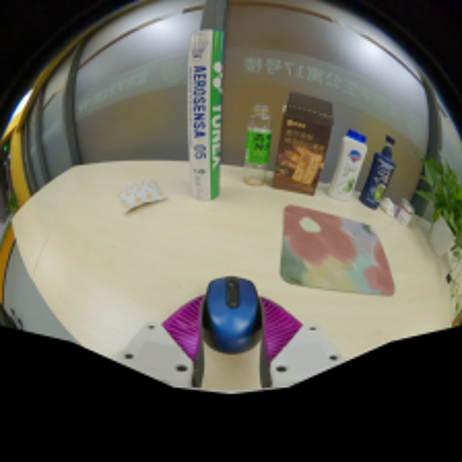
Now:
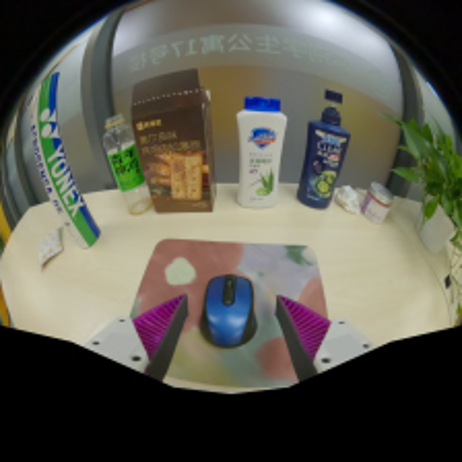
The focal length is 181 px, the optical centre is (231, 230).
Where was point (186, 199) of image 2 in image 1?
[301, 182]
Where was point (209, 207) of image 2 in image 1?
[312, 192]
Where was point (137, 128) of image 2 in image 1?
[286, 123]
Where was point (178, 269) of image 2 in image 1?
[308, 223]
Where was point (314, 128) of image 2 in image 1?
[378, 157]
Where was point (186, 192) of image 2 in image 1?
[303, 178]
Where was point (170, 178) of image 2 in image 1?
[296, 164]
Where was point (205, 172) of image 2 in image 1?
[320, 167]
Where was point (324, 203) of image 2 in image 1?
[375, 205]
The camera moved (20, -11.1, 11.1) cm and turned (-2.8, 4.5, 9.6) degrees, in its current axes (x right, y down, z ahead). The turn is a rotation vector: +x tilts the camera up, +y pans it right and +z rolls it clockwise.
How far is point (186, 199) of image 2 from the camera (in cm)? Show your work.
In image 1: (301, 182)
Lens distortion: too large to triangulate
Depth ~ 31.7 cm
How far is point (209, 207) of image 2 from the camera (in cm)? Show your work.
In image 1: (312, 192)
Lens distortion: too large to triangulate
Depth ~ 33.1 cm
